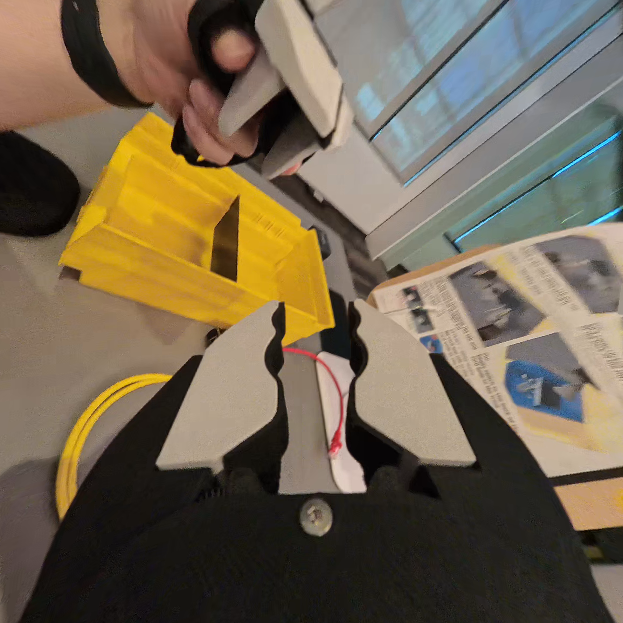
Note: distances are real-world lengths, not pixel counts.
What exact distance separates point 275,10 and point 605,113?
12.950 feet

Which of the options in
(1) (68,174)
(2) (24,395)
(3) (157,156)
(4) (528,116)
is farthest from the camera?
(4) (528,116)

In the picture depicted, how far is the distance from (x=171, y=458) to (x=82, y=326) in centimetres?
28.3

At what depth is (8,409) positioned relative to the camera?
0.215 meters

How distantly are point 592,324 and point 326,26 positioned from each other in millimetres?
2878

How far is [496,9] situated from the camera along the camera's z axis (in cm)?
223.1

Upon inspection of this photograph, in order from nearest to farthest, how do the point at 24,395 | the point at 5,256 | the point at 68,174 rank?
the point at 24,395, the point at 5,256, the point at 68,174

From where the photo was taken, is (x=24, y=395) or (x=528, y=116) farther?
(x=528, y=116)

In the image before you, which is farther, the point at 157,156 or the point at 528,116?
the point at 528,116

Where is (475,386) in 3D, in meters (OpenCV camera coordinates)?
(0.199, 0.092, 0.330)

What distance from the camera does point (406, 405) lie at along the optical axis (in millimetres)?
74

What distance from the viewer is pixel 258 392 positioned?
3.15 inches

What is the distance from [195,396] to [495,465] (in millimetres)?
76

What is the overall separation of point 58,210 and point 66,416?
0.688ft

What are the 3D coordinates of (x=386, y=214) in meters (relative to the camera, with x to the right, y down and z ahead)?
(0.967, -1.200, 3.565)

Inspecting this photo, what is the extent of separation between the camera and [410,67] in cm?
246.2

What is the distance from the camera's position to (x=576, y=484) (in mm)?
253

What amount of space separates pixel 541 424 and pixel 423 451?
1.064 feet

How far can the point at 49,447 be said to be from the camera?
0.218m

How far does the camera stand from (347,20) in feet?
7.197

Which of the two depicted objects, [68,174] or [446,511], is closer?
[446,511]

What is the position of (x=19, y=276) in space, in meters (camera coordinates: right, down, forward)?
(-0.260, -0.029, 0.264)

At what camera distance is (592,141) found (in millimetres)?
3205
